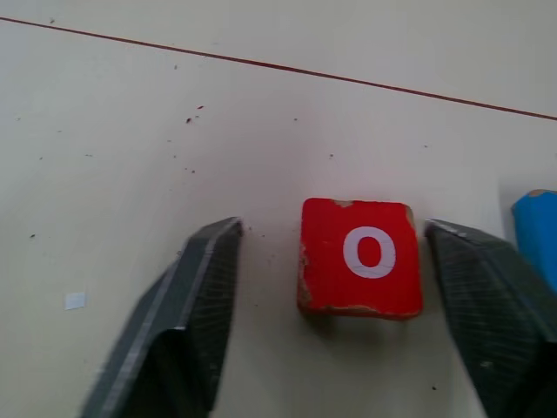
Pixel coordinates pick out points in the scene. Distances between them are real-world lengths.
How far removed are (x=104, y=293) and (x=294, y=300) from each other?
5.3 centimetres

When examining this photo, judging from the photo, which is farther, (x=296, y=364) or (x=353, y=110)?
(x=353, y=110)

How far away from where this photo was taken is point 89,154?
115mm

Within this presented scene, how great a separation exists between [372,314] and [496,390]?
0.094 ft

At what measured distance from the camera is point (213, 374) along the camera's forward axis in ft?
0.233

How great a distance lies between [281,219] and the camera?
10.7 cm

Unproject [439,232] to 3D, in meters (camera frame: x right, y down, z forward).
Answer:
(0.045, 0.006, 0.092)

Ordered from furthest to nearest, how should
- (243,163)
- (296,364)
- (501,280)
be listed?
(243,163), (296,364), (501,280)

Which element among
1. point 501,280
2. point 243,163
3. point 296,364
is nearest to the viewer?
point 501,280

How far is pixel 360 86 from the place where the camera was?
0.430ft

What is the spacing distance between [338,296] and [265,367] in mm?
26

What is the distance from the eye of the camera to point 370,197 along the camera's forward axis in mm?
110

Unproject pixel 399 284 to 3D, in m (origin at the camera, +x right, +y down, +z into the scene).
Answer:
(0.032, 0.019, 0.088)

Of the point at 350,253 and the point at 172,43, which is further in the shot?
the point at 172,43

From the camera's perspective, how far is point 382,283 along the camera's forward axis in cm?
8.8

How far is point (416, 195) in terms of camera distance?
0.111 m

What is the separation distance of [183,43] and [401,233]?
0.112 metres

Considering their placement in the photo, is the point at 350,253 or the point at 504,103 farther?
the point at 504,103

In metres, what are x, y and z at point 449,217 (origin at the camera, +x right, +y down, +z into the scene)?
(0.055, 0.003, 0.107)

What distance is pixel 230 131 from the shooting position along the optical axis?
12.1cm

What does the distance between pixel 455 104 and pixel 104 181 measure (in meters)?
0.128

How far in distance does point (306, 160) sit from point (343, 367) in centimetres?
6.4

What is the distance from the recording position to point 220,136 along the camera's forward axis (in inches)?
4.73
